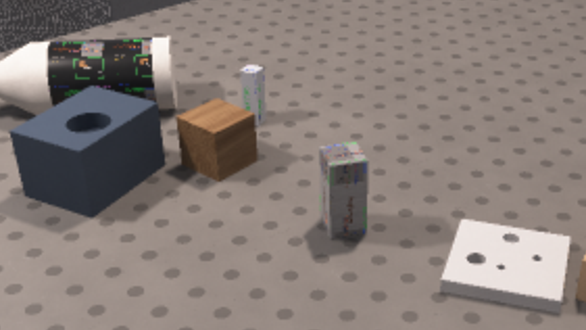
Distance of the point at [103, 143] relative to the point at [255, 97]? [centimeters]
about 16.1 centimeters
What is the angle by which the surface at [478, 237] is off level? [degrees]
about 0°
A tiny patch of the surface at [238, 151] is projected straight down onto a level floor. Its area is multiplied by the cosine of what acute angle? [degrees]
about 90°
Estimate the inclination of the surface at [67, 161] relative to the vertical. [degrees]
about 0°
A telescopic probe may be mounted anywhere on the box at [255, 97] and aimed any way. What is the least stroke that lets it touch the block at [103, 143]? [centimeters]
about 9.2 centimeters
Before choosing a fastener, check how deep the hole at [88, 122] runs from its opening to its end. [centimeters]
about 1.4 centimeters
